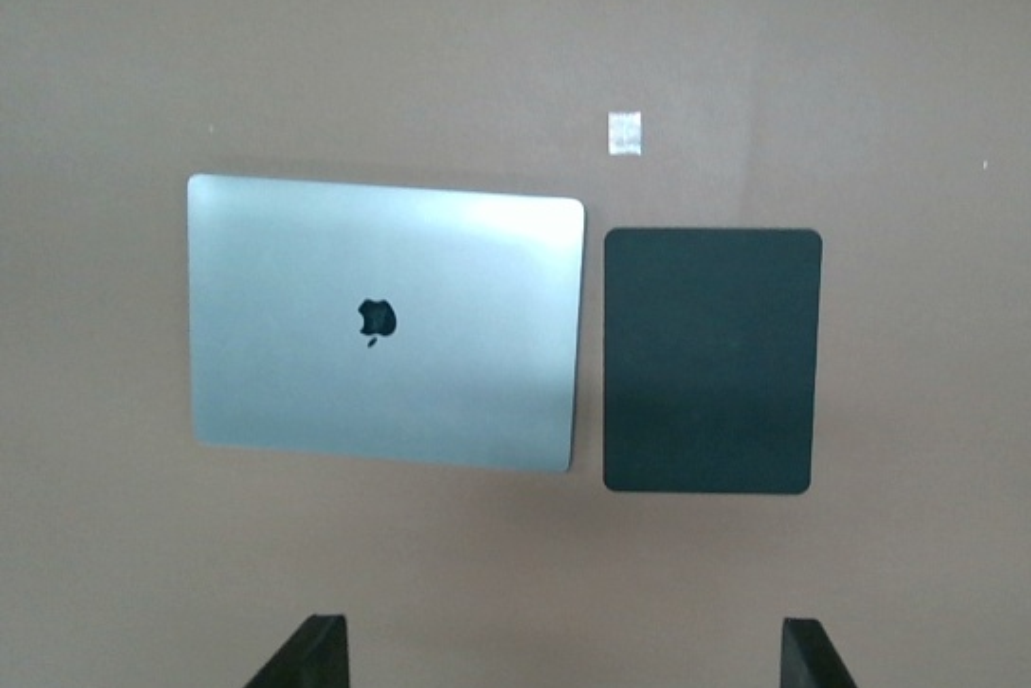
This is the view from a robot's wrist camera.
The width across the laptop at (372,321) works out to 211 mm.
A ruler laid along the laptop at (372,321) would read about 307 mm.
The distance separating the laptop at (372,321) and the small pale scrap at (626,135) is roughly 239 mm.
